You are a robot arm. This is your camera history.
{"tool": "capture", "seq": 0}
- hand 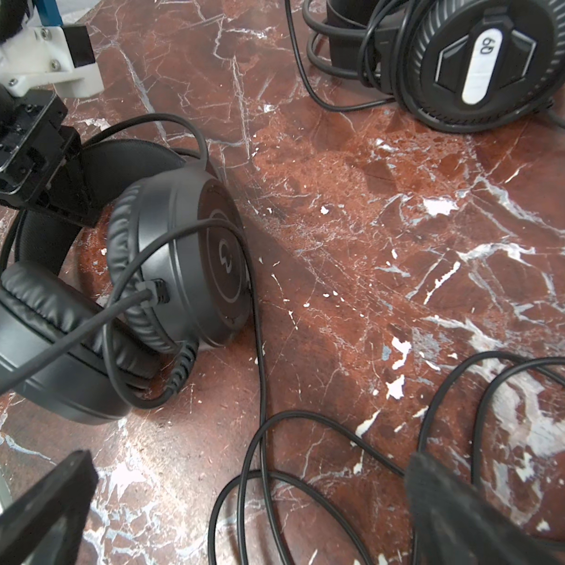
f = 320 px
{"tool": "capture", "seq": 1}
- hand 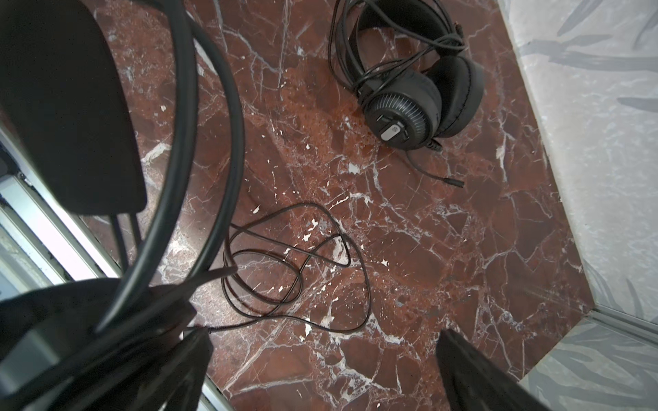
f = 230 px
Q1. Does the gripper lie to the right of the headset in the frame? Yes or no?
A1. no

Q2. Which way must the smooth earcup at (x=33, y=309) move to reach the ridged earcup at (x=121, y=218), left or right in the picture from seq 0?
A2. right

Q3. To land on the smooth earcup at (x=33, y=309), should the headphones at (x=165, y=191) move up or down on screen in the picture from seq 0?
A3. down

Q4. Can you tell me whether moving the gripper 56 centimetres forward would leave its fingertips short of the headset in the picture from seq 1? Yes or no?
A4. no

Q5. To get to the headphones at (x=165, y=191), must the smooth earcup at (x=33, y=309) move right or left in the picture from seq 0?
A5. right

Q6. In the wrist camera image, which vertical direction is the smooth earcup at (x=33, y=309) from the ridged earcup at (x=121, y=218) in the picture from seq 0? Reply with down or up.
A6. down

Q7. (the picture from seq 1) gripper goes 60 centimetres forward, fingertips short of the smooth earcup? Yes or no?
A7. no

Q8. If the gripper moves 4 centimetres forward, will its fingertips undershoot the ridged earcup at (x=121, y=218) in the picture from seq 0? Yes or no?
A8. yes

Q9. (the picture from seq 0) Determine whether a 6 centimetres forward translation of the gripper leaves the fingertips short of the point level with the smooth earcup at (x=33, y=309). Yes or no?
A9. yes

